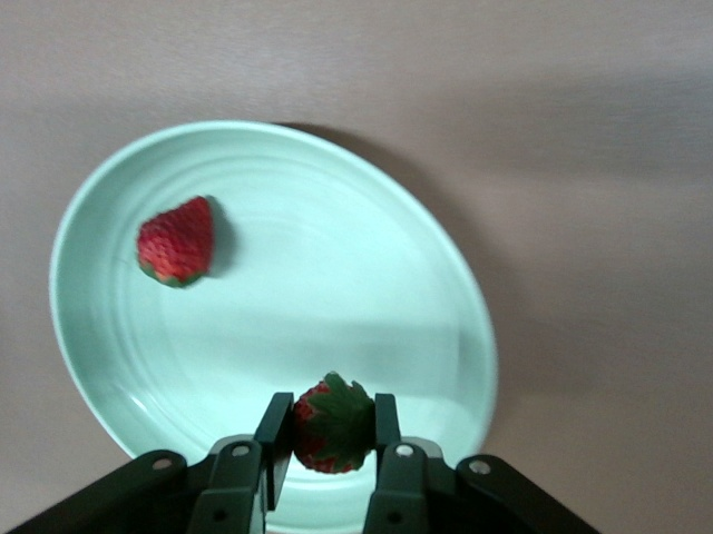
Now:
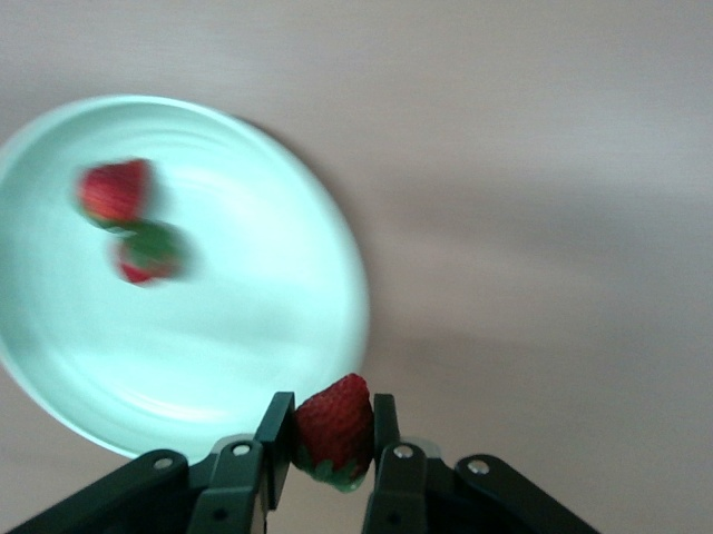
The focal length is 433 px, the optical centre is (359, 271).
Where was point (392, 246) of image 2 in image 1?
[522, 251]
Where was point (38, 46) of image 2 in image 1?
[77, 92]
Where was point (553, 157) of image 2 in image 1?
out of view
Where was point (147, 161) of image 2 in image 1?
[210, 198]
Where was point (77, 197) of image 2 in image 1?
[140, 256]
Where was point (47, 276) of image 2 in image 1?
[132, 339]
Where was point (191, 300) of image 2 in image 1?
[283, 347]
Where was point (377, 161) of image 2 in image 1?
[487, 144]
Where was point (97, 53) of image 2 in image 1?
[135, 84]
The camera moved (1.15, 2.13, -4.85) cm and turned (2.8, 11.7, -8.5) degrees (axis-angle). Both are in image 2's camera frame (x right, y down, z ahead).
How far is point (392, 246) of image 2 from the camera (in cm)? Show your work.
Same point in image 1: (522, 251)
Lens distortion: small
Without the rotation = (522, 251) rotated by (-2.8, -11.7, 8.5) degrees = (427, 289)
Parallax in y = 289 − 246 = 43 px
Pixels from centre = 289 − 271 = 18 px
Depth = (focal length × move down − pixels from centre × move ahead) ÷ parallax = (433 × 2.13 − 18 × (-4.85)) ÷ 43 = (922.29 − (-87.3)) ÷ 43 = 1009.59 ÷ 43 = 23.5 cm
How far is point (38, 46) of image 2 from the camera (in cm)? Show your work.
Same point in image 1: (77, 92)
Lens distortion: small
Without the rotation = (77, 92) rotated by (-2.8, -11.7, 8.5) degrees = (-26, 37)
Parallax in x = -26 − 38 = -64 px
Pixels from centre = -26 − 359 = -385 px
Depth = (focal length × move right − pixels from centre × move ahead) ÷ parallax = (433 × 1.15 − (-385) × (-4.85)) ÷ (-64) = (497.95 − 1867.25) ÷ (-64) = -1369.3 ÷ (-64) = 21.4 cm
